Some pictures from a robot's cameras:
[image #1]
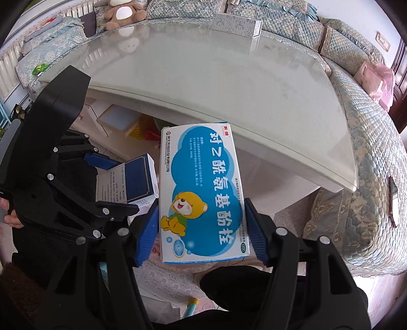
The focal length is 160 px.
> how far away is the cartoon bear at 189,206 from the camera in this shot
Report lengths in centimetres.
10.1
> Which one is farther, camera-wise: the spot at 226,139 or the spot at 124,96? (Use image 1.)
spot at 124,96
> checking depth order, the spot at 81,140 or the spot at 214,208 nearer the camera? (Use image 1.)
spot at 214,208
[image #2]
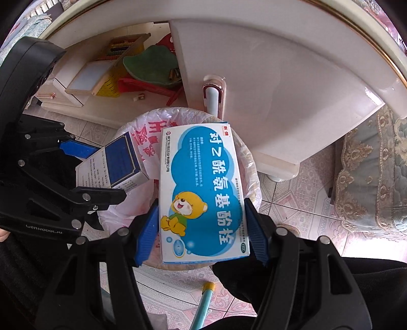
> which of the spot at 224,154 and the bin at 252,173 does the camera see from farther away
bin at 252,173
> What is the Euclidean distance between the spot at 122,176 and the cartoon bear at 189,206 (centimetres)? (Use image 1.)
11.2
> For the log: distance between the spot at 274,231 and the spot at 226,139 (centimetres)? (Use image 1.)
7.7
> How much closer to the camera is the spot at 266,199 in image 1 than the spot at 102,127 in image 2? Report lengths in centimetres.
15.4
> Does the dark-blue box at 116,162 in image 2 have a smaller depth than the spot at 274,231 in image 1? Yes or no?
no
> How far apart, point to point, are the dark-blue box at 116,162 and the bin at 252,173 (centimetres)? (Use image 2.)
16.0
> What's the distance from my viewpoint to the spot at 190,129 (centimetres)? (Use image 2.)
12.6
